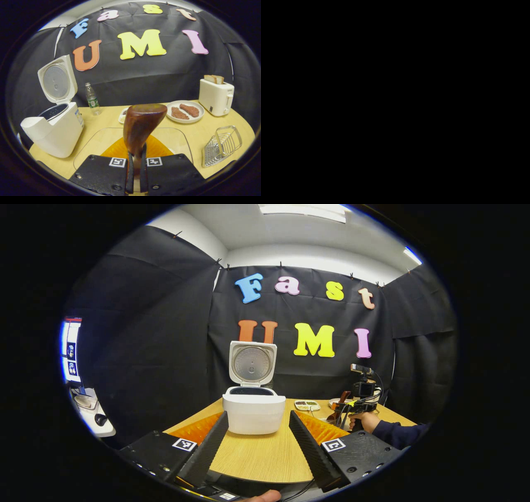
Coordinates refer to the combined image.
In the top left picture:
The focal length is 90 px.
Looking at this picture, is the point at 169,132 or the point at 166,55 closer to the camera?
the point at 169,132

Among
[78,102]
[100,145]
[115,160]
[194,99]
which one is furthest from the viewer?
[78,102]

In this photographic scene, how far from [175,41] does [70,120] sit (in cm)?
86.8

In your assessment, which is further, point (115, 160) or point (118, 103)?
point (118, 103)

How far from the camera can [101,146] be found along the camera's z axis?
0.883 ft

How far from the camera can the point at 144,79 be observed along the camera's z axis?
614 mm

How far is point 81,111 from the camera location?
614 millimetres

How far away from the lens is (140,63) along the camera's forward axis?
590 mm

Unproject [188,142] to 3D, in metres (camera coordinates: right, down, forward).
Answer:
(0.205, 0.176, 0.217)

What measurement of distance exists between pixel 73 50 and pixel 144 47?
646 millimetres

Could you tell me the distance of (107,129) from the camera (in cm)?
37.4

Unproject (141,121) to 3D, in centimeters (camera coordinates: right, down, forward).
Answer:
(0.9, 2.2, 6.8)

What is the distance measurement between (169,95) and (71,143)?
2.233ft

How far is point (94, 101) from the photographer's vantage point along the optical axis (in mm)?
499

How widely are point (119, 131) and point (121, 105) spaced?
0.991 feet

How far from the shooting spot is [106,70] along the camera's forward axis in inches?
24.67

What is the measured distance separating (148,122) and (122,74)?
1.983 ft

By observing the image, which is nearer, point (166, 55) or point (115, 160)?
point (115, 160)

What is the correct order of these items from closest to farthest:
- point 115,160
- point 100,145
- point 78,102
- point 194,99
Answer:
point 115,160 → point 100,145 → point 194,99 → point 78,102

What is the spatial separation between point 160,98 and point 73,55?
0.881m

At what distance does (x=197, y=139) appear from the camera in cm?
21.0

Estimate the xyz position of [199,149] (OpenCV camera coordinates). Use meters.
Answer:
(0.222, 0.192, 0.165)

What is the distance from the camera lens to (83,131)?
0.363 meters
